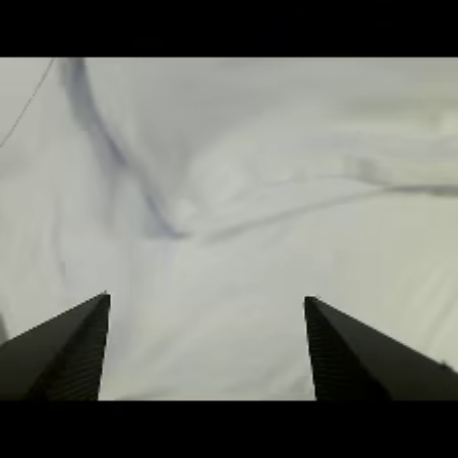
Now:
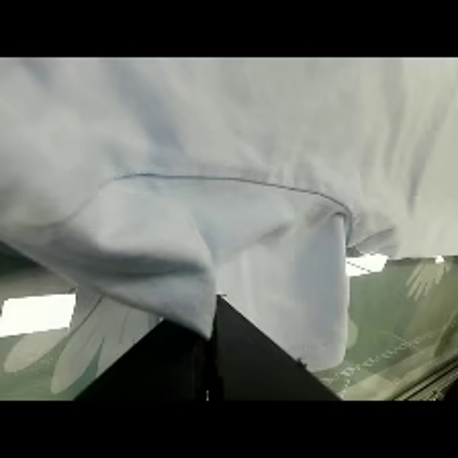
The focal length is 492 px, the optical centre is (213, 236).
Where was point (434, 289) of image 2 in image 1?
out of view
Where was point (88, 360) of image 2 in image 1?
out of view
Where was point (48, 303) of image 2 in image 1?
out of view
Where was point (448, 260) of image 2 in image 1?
out of view
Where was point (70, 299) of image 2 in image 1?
out of view
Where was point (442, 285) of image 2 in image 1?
out of view
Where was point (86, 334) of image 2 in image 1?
out of view
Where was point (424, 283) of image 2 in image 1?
out of view
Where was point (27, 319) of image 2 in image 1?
out of view
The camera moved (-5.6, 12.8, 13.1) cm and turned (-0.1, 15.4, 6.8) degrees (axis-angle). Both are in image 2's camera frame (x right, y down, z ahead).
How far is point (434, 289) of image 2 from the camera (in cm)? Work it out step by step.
Match in image 1: out of view, so can't triangulate
Estimated depth: about 44.3 cm
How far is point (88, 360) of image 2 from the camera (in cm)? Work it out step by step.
Match in image 1: out of view, so can't triangulate
Estimated depth: about 17.7 cm
